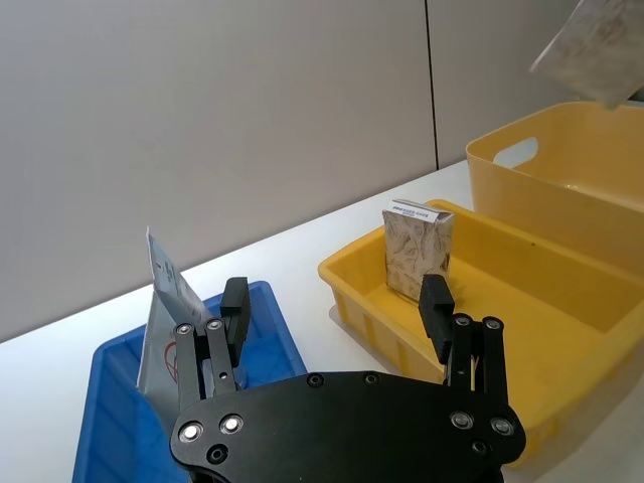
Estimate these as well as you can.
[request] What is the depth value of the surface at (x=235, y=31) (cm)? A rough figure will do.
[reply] It's roughly 47 cm from the lens.
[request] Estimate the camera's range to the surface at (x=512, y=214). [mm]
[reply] Looks like 458 mm.
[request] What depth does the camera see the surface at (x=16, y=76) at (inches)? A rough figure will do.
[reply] I'd estimate 16 in.
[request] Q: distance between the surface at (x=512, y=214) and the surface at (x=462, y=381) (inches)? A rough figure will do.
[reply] It comes to 15 in.
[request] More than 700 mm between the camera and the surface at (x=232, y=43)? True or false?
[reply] False
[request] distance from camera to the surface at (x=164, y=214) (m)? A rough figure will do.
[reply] Somewhere near 0.55 m.
